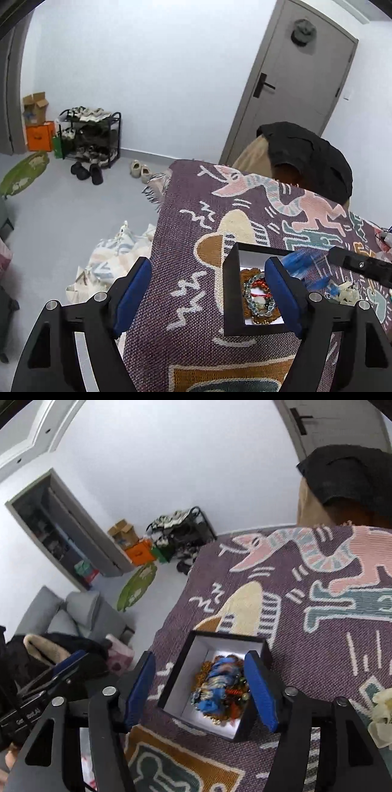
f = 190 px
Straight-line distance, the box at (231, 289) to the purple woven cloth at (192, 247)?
3.8 inches
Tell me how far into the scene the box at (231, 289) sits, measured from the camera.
8.1 inches
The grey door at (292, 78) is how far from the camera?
47.5 inches
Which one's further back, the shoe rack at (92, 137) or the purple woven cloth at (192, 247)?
the shoe rack
